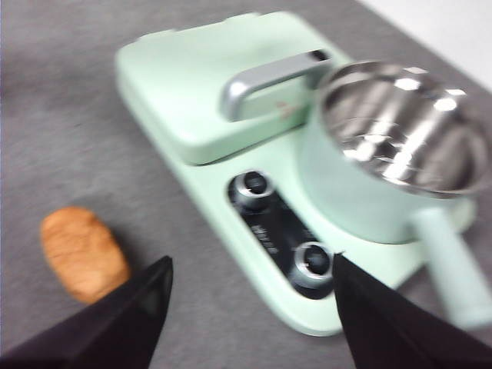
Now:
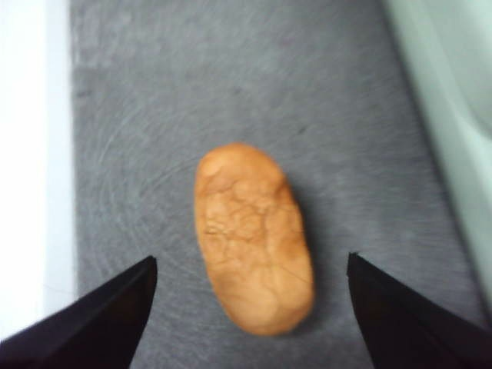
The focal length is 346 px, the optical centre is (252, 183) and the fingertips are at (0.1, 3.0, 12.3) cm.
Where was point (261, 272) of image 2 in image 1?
[90, 264]
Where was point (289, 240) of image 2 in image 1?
[102, 243]
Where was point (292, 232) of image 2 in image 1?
[103, 239]
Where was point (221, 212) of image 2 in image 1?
[60, 244]
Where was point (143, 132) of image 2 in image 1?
out of view
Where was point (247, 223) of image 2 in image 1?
[76, 243]
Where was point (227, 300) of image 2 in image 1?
[74, 286]
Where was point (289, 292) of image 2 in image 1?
[109, 267]
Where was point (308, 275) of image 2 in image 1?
[119, 256]
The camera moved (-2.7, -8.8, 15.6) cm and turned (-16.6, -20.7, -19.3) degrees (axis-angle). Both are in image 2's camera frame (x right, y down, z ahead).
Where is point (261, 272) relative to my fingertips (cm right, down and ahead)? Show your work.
Same point in image 1: (90, 264)
Lens distortion: small
Corrected for the turn = (90, 264) rotated by (16.6, 20.7, 19.3) degrees = (225, 128)
Disparity in y = 128 - 272 = -144 px
Pixels from centre = 128 - 183 = -55 px
Depth = (focal length * move down - pixels from centre * move ahead) / disparity = (346 * (-8.8) - (-55) * 15.6) / (-144) = (-3044.8 - (-858)) / (-144) = -2186.8 / (-144) = 15.2 cm
Right of the camera = (x - centre x) * depth / focal length = (261 - 252) * 15.2 / 346 = 0.4 cm
Down from the camera = (y - centre y) * depth / focal length = (272 - 183) * 15.2 / 346 = 3.9 cm
Offset = (right, down, depth) - fingertips = (0.4, 3.9, 15.2) - (0.1, 3.0, 12.3) = (0.3, 0.9, 2.9) cm
Would closing now pinch that exact spot? no
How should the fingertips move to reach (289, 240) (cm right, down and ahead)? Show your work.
Same point in image 1: (102, 243)
Lens distortion: small
Corrected for the turn = (102, 243) rotated by (16.6, 20.7, 19.3) degrees = (239, 113)
Disparity in y = 113 - 240 = -127 px
Pixels from centre = 113 - 183 = -70 px
Depth = (focal length * move down - pixels from centre * move ahead) / disparity = (346 * (-8.8) - (-70) * 15.6) / (-127) = (-3044.8 - (-1092)) / (-127) = -1952.8 / (-127) = 15.4 cm
Right of the camera = (x - centre x) * depth / focal length = (289 - 252) * 15.4 / 346 = 1.6 cm
Down from the camera = (y - centre y) * depth / focal length = (240 - 183) * 15.4 / 346 = 2.5 cm
Offset = (right, down, depth) - fingertips = (1.6, 2.5, 15.4) - (0.1, 3.0, 12.3) = (1.5, -0.5, 3.1) cm
Would closing now pinch that exact spot? no
